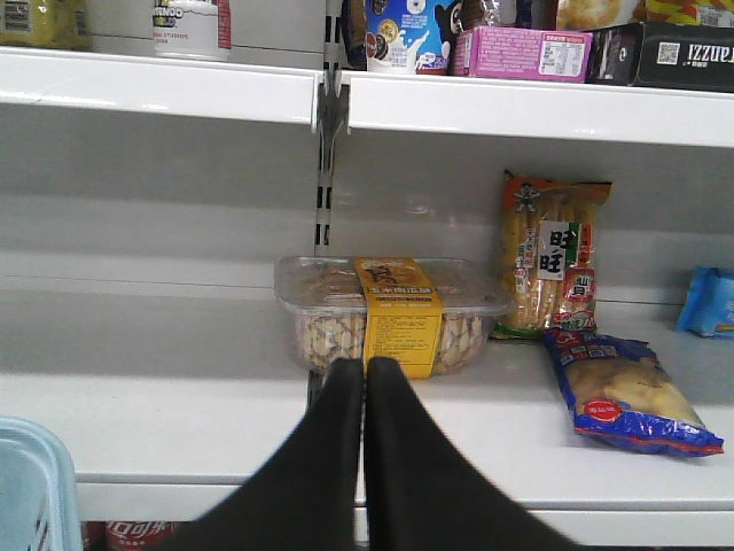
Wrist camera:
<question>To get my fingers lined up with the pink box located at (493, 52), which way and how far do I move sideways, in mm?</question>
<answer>Close to 92 millimeters right.</answer>
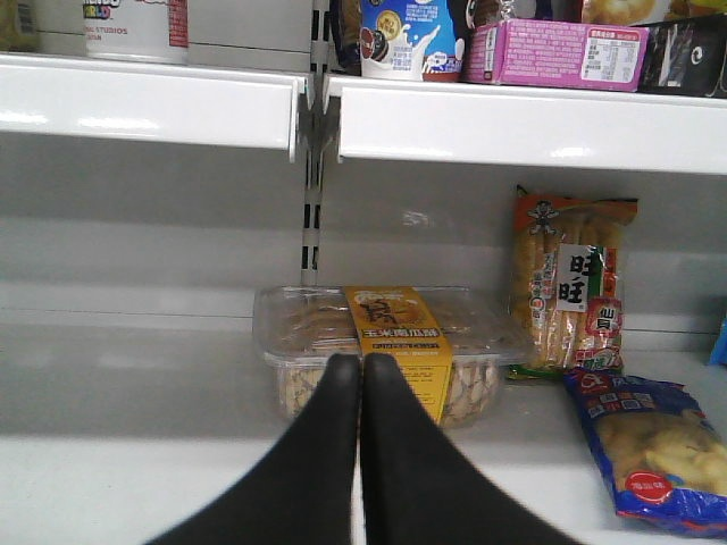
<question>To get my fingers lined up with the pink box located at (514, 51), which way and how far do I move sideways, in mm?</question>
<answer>Close to 85 millimeters right.</answer>
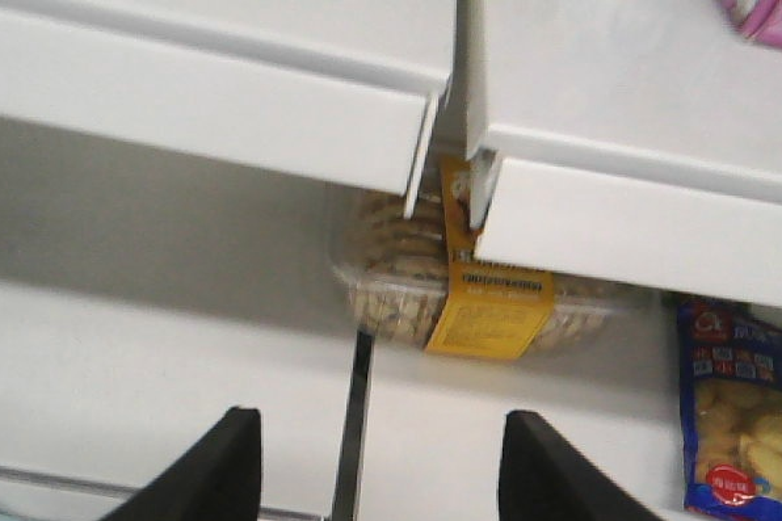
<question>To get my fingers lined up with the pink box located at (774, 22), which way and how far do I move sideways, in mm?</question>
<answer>Close to 139 millimeters right.</answer>
